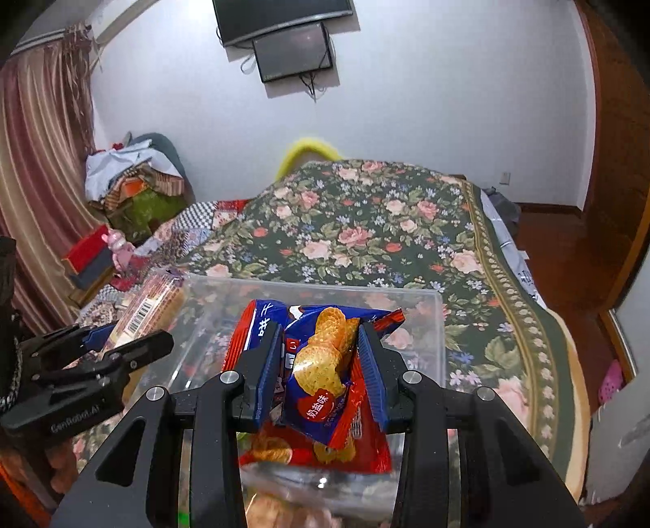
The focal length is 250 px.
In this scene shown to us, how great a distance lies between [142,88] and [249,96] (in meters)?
0.894

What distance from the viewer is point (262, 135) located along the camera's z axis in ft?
4.364

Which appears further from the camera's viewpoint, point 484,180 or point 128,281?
point 484,180

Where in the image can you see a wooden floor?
(569, 244)

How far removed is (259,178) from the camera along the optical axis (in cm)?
152.1

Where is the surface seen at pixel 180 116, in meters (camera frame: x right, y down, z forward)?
(-0.903, -1.014, 1.253)

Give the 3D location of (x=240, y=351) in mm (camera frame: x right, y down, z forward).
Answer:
(-42, 44, 128)

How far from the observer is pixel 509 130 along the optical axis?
3.358 feet

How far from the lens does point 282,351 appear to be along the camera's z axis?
0.365 feet

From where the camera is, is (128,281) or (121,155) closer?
(128,281)

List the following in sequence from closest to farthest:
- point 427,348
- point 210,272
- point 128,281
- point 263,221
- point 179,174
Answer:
point 427,348, point 210,272, point 263,221, point 128,281, point 179,174

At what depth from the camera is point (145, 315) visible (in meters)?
0.147

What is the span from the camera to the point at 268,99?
3.873 feet

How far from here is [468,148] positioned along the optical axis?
1.186 metres

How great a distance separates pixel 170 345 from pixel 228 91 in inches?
61.30

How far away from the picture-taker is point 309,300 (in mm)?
212

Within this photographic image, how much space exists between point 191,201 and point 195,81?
883mm

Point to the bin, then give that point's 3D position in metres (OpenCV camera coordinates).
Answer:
[427, 309], at (0.084, 0.030, 0.179)

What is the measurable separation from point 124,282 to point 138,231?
68.2cm
